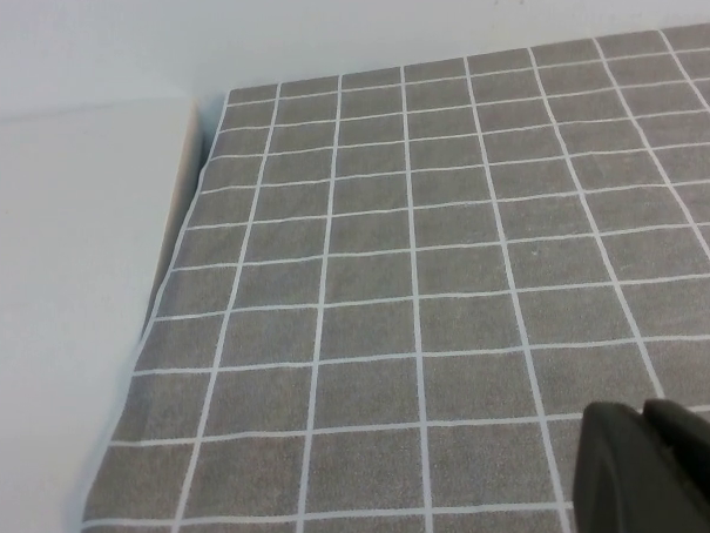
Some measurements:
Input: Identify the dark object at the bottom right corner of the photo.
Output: It appears to be the tips of the gripper's dark fingers.
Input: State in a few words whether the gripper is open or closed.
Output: It looks closed.
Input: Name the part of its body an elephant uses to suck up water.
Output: An elephant uses its trunk to suck up water.
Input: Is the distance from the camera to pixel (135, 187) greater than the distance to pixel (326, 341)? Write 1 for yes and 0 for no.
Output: 1
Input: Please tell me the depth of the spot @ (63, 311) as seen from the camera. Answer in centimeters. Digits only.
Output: 41.6
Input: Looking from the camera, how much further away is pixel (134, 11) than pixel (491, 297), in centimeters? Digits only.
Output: 19.8
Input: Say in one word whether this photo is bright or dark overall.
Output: Bright
